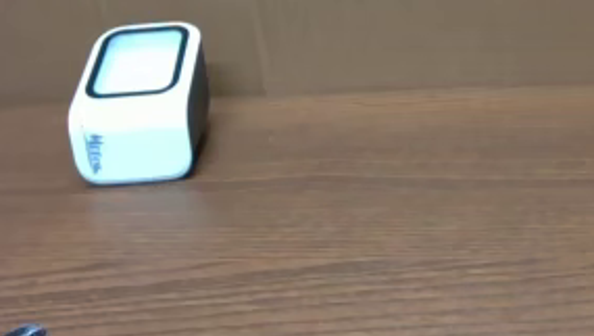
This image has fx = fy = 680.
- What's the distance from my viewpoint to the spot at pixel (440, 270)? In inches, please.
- Roughly 15.5 in.
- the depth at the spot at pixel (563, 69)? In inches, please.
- Roughly 23.0 in.
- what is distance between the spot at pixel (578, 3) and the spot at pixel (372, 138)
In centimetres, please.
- Roughly 21.7 cm.
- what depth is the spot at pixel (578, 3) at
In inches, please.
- Roughly 21.8 in.
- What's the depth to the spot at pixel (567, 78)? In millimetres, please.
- Roughly 589 mm.
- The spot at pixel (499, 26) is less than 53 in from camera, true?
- Yep.
